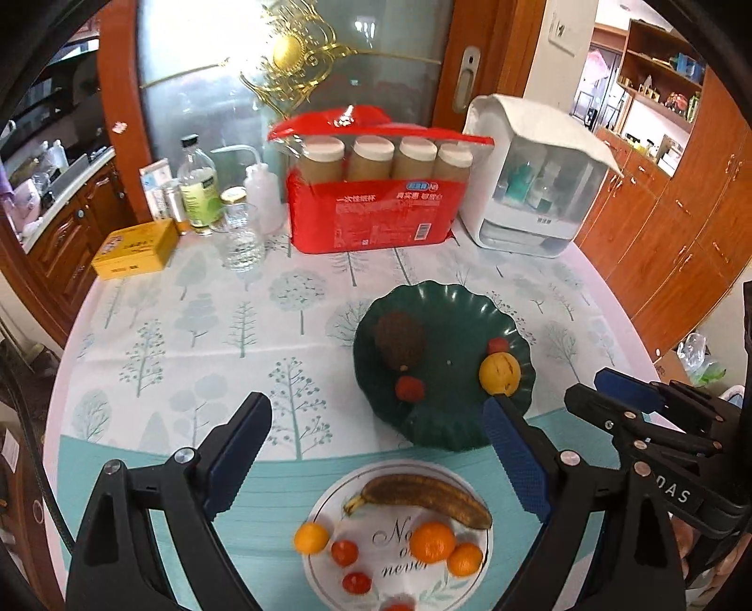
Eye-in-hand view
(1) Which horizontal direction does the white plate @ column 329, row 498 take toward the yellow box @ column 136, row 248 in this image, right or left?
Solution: left
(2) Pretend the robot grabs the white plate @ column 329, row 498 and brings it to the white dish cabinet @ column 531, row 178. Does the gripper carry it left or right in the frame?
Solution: right
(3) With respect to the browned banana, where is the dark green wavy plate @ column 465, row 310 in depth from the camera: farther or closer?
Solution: farther
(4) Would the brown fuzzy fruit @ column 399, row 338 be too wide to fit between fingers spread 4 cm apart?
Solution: yes
